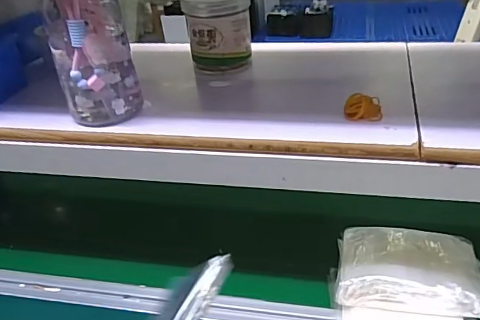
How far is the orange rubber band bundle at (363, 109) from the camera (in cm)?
45.6
